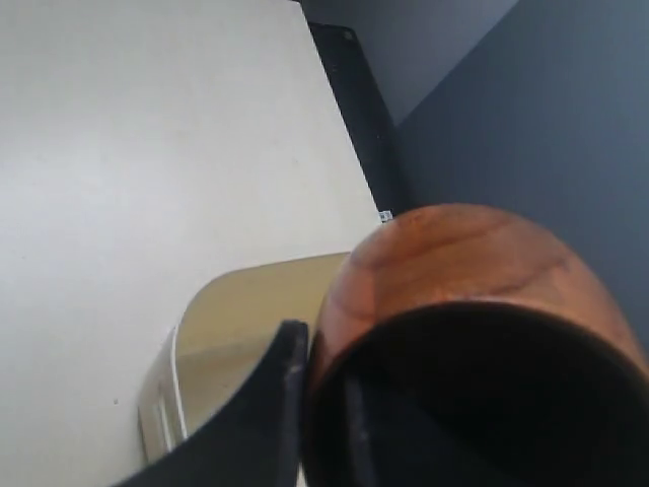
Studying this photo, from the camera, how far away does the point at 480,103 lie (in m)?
0.856

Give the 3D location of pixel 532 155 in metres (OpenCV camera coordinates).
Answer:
(0.325, -0.103, 0.780)

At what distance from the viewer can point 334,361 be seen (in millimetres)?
92

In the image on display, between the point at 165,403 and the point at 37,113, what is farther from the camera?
the point at 37,113

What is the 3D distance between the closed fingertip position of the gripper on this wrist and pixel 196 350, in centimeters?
30.2

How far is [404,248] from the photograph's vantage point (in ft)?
0.337

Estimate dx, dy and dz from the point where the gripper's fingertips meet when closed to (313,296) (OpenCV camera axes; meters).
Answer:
(-0.007, 0.028, 0.277)

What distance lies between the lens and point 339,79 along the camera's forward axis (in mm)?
976

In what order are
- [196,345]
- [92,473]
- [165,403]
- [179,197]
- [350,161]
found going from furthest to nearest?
[350,161] > [179,197] > [196,345] > [92,473] > [165,403]

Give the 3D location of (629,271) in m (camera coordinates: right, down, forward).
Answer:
(0.408, 0.066, 0.673)

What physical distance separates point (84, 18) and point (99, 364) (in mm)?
355

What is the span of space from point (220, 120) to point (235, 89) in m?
0.053

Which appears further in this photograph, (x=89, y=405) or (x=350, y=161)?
(x=350, y=161)

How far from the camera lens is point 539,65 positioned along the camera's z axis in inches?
29.94

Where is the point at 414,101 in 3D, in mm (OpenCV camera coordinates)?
(181, -239, 996)

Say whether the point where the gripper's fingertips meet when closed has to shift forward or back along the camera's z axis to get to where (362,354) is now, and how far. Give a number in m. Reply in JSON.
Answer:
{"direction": "back", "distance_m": 0.024}

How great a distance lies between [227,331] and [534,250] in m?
0.327

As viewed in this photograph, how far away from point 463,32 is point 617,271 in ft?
1.542

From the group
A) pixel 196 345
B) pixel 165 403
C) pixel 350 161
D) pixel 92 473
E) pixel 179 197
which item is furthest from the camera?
pixel 350 161

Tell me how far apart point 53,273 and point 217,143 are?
0.676 feet

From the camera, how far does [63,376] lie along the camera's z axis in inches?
13.97

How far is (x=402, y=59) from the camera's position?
1.018m

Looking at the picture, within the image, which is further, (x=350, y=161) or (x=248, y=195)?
(x=350, y=161)

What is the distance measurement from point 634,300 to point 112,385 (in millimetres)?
642

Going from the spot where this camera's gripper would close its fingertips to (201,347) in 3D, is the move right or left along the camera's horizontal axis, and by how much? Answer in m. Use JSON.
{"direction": "left", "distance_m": 0.096}

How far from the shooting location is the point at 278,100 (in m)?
0.596

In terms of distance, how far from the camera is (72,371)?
1.179ft
